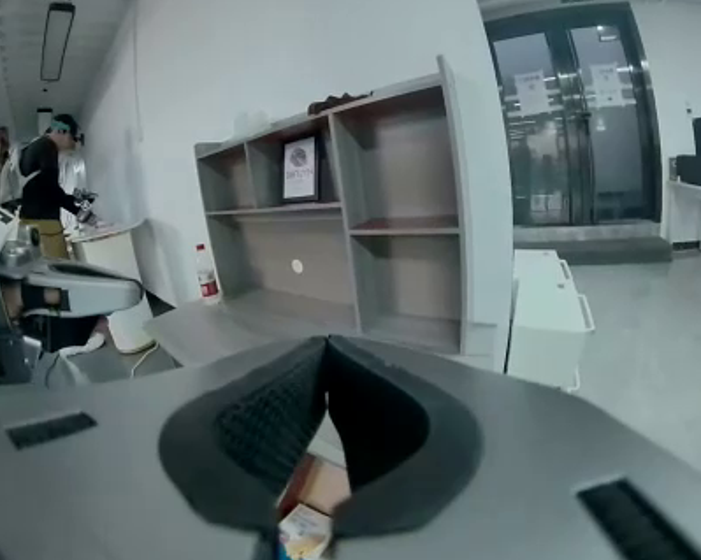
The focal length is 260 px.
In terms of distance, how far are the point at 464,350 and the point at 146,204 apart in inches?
78.28

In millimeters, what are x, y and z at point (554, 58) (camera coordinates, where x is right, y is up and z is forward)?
(2273, 2152, 1795)

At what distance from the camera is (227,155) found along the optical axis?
0.809m

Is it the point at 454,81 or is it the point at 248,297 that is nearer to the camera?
the point at 454,81

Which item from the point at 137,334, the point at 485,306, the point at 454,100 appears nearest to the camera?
the point at 454,100

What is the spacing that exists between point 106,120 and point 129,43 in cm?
90.6

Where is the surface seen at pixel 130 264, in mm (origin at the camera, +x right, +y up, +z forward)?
(-1237, 24, 1235)

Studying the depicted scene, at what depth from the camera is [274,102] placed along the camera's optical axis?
68.7 centimetres

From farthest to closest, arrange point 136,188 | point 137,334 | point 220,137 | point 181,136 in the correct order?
1. point 136,188
2. point 137,334
3. point 181,136
4. point 220,137

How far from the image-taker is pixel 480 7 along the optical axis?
5.689ft

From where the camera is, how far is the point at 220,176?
34.99 inches

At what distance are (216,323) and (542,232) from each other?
3.223 metres

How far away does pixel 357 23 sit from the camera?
470 mm

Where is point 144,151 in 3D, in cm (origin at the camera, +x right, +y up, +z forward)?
(-132.9, 75.6, 126.8)

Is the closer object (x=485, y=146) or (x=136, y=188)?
(x=485, y=146)

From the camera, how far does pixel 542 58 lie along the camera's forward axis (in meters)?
1.856

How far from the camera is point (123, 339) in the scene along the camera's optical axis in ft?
4.129

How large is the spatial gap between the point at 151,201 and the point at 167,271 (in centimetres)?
49.3

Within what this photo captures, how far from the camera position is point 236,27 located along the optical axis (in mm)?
626

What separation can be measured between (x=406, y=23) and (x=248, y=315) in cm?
94.6

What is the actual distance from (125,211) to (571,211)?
449.5cm

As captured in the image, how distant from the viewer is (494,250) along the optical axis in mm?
571
